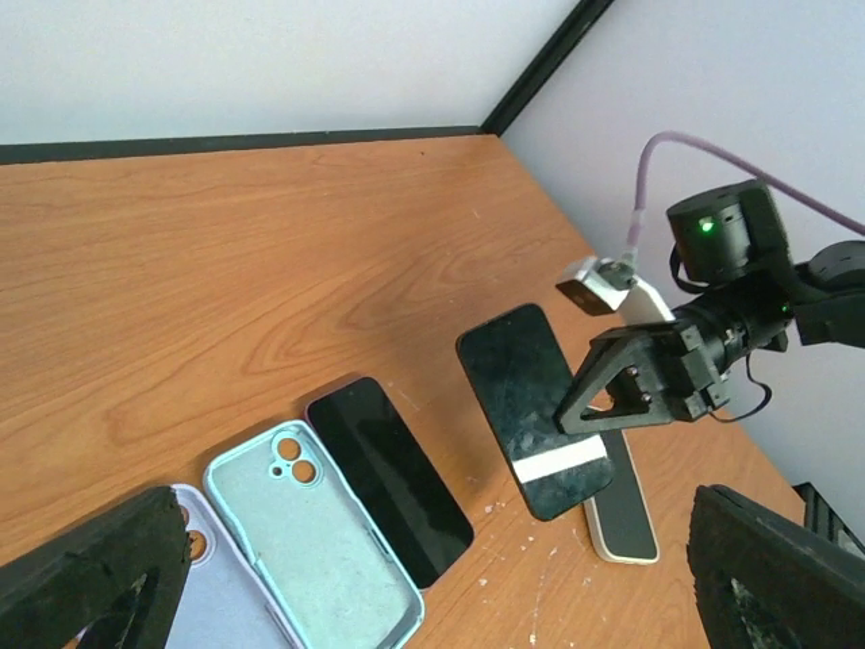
If this photo were printed and then turned round through a full circle, which side would the lilac case at <226, 609> be on, left or right? Answer: left
Which way, left or right, would I slide the gripper in a photo edit to move it away from the phone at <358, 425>? Answer: right
